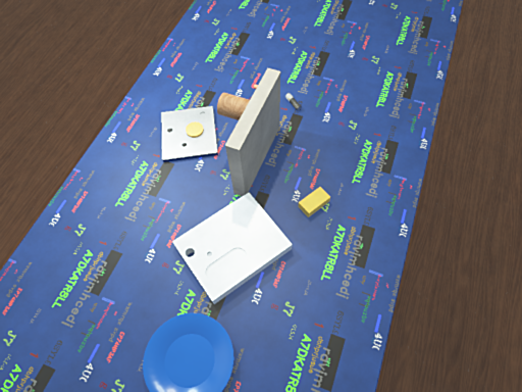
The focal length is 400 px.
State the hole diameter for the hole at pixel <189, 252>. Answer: 1.9 centimeters
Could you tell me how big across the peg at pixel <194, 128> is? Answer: 4.1 centimeters
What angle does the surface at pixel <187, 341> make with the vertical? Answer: 90°
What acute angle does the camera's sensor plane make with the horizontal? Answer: 29°
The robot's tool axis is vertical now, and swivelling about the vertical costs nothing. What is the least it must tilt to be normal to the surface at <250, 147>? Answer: 90°
